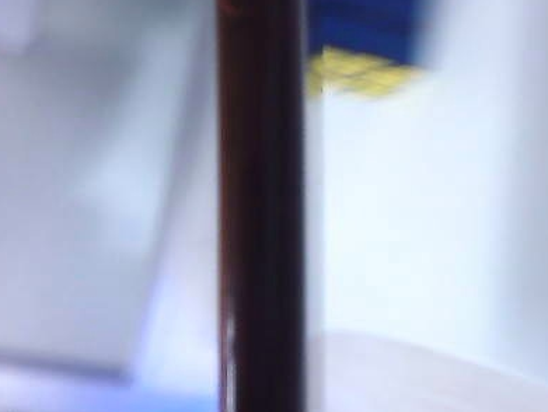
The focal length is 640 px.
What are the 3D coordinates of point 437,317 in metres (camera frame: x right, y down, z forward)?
(0.061, 0.042, 0.232)

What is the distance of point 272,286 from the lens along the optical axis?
2.90 inches

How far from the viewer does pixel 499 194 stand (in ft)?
0.662

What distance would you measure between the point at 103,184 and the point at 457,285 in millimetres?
636

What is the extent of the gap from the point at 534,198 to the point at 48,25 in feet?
2.430

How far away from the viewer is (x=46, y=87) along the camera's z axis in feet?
2.610

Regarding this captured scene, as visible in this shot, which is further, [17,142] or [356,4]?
[17,142]

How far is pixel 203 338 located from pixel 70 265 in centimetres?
17.6

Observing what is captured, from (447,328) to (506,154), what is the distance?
0.066 metres

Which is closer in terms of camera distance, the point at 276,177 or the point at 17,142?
the point at 276,177

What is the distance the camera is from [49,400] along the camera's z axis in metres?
0.741

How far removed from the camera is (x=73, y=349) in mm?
771

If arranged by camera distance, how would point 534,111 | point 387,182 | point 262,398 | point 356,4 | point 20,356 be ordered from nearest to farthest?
1. point 262,398
2. point 534,111
3. point 356,4
4. point 387,182
5. point 20,356

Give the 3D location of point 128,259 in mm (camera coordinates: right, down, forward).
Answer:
(-172, 64, 790)

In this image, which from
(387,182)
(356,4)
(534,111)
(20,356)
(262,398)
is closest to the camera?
(262,398)

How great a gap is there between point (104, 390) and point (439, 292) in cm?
60.3

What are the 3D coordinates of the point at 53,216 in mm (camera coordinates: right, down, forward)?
(-254, 12, 782)

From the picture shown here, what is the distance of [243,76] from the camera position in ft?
0.246

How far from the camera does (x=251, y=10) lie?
7.5 cm

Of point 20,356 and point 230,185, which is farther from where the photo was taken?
point 20,356

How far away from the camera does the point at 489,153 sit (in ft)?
0.701

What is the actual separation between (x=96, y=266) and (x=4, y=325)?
0.114 metres

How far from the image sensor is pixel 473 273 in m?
0.211
